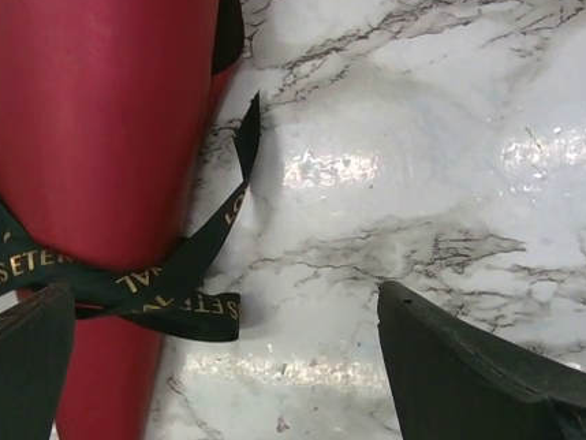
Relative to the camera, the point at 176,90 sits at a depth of 25 cm.
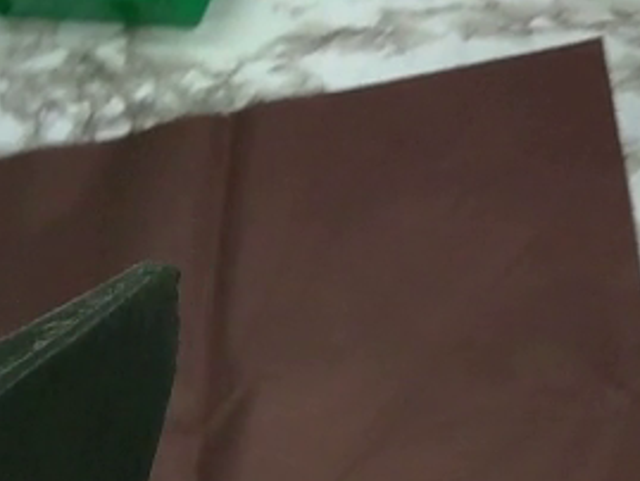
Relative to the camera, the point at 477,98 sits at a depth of 58 cm.
